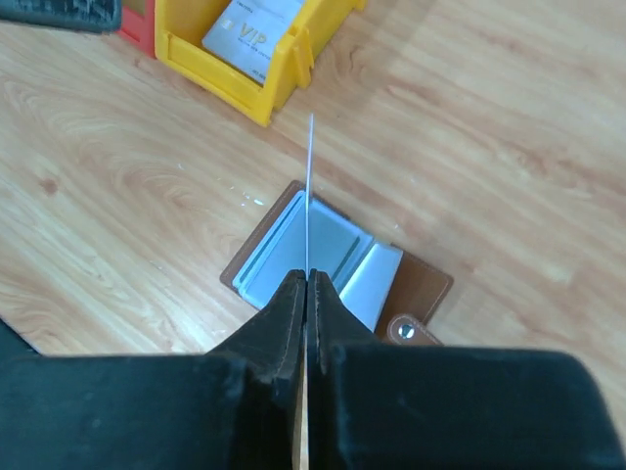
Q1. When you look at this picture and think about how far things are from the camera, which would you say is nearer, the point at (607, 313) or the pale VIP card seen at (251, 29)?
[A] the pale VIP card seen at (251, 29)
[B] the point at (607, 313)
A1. [B]

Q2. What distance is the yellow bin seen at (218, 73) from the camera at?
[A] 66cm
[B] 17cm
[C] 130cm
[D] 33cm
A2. [D]

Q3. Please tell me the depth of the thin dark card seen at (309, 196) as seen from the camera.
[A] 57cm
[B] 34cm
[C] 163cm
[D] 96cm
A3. [B]

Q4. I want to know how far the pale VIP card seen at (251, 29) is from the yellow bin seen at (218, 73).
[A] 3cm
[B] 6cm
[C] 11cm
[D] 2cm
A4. [B]

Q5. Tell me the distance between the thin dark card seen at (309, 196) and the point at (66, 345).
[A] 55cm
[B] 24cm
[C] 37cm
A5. [B]

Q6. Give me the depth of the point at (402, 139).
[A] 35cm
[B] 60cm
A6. [A]

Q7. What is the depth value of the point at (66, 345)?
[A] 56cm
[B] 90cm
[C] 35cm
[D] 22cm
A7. [C]

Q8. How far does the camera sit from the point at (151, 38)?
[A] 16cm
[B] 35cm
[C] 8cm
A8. [B]

